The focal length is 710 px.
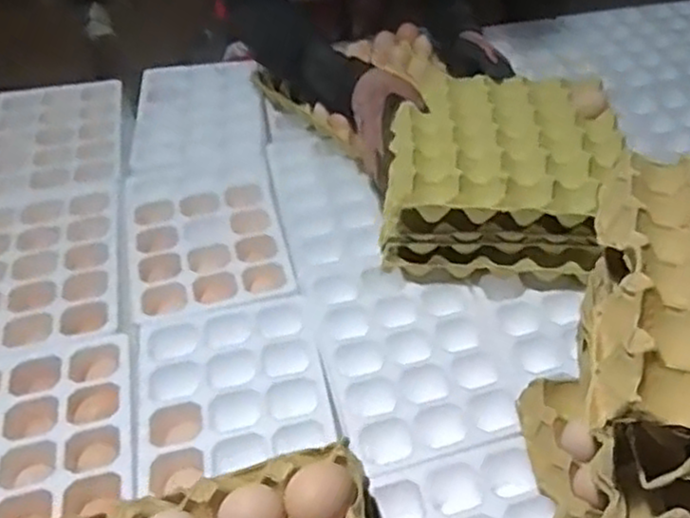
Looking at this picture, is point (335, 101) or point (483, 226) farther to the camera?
point (335, 101)

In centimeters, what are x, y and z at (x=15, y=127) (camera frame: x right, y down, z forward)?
(-48.8, -19.2, 122.4)

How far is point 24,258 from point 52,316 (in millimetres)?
130

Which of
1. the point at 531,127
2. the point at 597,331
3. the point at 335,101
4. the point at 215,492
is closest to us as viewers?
the point at 597,331

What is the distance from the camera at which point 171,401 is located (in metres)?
0.753

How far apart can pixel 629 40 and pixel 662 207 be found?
99.4 centimetres

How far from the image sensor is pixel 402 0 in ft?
4.574

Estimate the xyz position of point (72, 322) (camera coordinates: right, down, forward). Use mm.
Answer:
(-296, 75, 858)

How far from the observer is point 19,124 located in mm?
1238

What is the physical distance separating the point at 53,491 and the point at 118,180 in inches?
19.44

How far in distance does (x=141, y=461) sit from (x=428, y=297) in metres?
0.349

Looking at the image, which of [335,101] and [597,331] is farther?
[335,101]

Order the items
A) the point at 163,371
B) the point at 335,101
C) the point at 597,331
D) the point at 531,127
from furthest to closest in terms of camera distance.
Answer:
1. the point at 335,101
2. the point at 531,127
3. the point at 163,371
4. the point at 597,331

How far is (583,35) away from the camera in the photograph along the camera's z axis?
1386mm

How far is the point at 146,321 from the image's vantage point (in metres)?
0.848

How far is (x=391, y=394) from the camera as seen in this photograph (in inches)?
28.51

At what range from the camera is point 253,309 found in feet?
2.775

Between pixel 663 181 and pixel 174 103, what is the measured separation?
898mm

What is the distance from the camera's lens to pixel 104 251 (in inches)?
37.73

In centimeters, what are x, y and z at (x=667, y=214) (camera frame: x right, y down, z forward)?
(23.2, -3.3, 48.4)

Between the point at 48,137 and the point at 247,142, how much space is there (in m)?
0.285

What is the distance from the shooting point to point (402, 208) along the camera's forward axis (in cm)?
75.9
